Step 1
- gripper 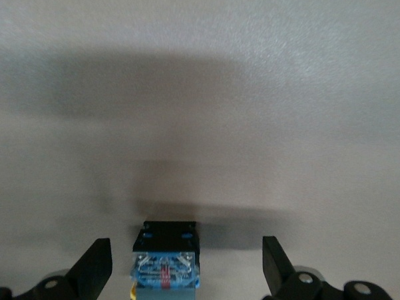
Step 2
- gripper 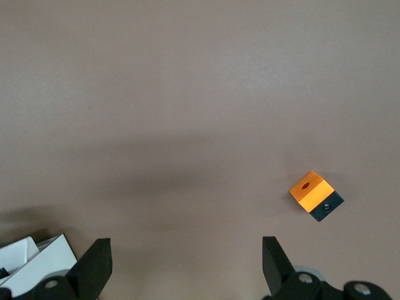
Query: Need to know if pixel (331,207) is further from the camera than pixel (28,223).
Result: Nope
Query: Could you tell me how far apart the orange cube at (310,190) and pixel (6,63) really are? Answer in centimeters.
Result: 74.5cm
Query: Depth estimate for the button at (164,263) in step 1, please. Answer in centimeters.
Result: 12.9cm
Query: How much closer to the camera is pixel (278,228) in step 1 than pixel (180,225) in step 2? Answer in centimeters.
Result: 49.3cm
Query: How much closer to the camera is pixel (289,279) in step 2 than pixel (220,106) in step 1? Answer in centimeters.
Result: 2.4cm
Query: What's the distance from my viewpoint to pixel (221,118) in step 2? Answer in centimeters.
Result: 58.6cm
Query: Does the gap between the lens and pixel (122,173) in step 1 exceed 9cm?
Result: Yep
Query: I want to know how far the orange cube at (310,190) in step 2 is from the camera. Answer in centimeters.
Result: 53.0cm
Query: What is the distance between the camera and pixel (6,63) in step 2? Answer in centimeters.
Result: 60.3cm
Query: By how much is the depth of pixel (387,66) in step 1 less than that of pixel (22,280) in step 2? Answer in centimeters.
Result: 39.4cm
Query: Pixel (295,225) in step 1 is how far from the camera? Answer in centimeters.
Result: 15.3cm
